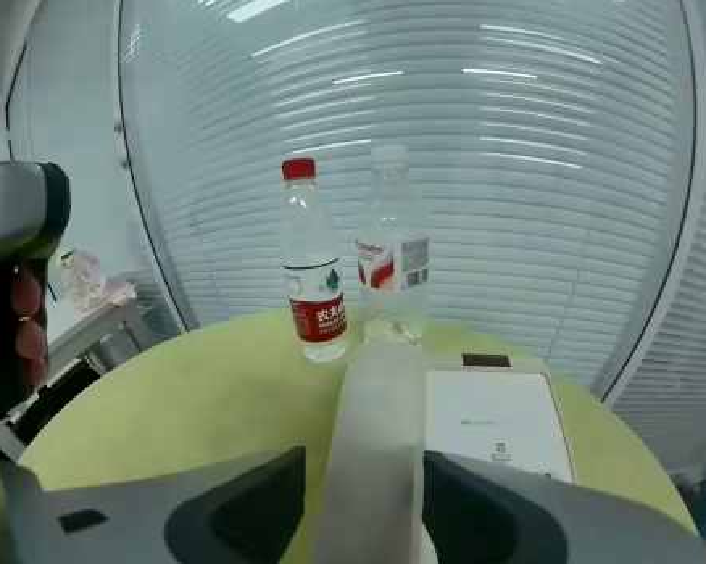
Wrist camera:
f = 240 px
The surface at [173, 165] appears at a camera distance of 47.4 cm.
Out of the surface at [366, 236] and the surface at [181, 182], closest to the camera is the surface at [366, 236].
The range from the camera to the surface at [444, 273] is 39.4 cm.
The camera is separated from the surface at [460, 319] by 41.0 cm.
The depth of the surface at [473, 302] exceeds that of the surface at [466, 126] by 8.6 cm.
